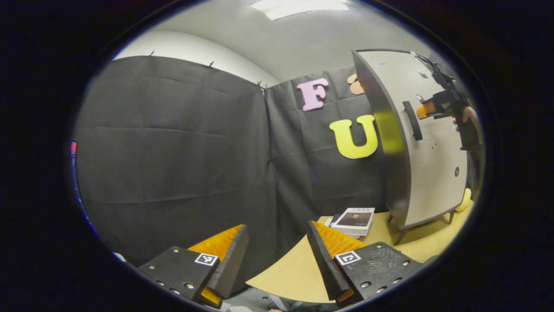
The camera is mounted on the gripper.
### What's the distance to point <320, 145> from the camera position?
(a) 1041 millimetres
(b) 675 millimetres
(a) 1041 millimetres

### What's the distance to point <232, 87> from the camera position?
(a) 1020 millimetres
(b) 466 millimetres
(a) 1020 millimetres

### Nearer to camera: point <277, 190>, or point <265, 224>?
(a) point <265, 224>
(b) point <277, 190>
(a) point <265, 224>

### How far off is point <312, 190> from whoever took this picture?
(a) 288 millimetres
(b) 547 millimetres
(c) 1036 millimetres
(d) 152 millimetres
(c) 1036 millimetres

